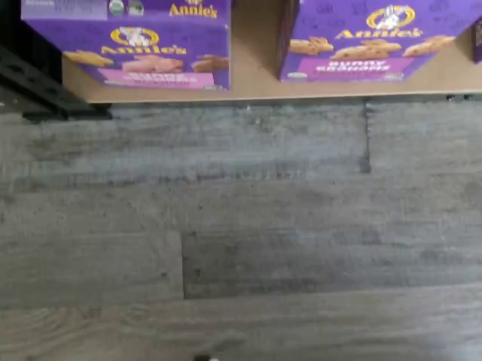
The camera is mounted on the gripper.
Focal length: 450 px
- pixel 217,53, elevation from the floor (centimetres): 20.6
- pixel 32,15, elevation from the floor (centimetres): 27.4
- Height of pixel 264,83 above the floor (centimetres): 7.1
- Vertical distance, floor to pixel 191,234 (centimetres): 0.0
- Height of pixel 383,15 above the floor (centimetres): 24.3
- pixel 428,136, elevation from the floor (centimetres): 0.0
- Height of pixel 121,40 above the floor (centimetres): 23.7
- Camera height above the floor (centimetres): 56.7
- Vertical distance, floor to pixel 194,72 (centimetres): 15.5
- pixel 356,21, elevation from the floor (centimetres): 23.5
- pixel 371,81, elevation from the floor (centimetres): 7.8
